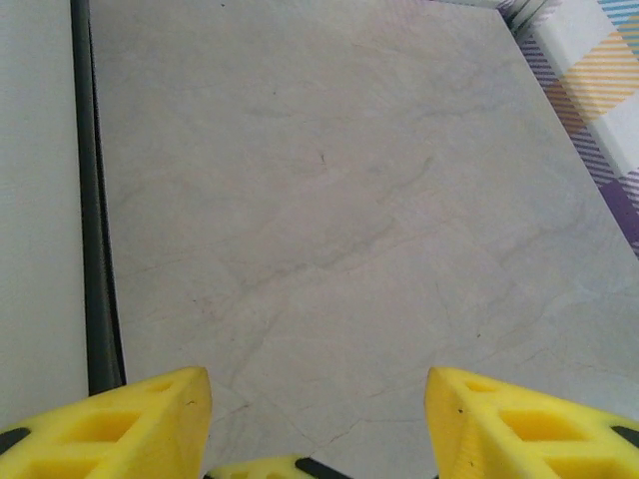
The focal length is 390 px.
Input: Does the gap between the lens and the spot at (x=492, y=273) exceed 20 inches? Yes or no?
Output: no
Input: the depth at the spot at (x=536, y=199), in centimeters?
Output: I'd estimate 43.8 centimeters.
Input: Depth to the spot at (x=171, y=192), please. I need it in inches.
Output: Depth: 11.8 inches.
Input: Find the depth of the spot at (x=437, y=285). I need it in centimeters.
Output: Around 34.7 centimeters.
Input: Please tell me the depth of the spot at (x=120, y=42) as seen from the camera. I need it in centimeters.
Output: It's 33.7 centimeters away.
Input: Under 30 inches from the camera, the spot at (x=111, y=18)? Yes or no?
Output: yes
